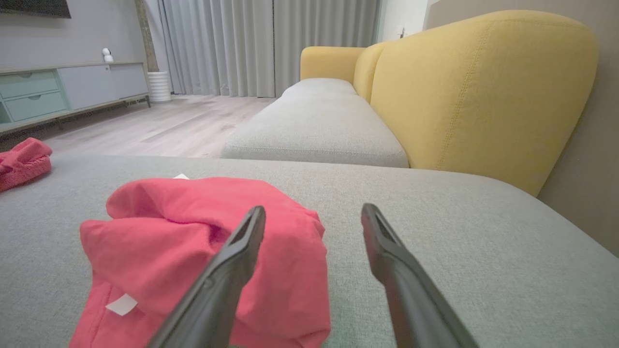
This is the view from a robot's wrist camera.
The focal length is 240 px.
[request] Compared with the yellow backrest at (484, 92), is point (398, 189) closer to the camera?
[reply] yes
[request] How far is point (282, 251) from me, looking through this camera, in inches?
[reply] 5.6 in
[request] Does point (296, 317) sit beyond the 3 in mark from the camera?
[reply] yes
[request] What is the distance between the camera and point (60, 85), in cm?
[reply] 176.2 cm
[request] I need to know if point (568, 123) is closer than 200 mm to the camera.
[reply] no
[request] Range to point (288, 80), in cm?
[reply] 358.3 cm
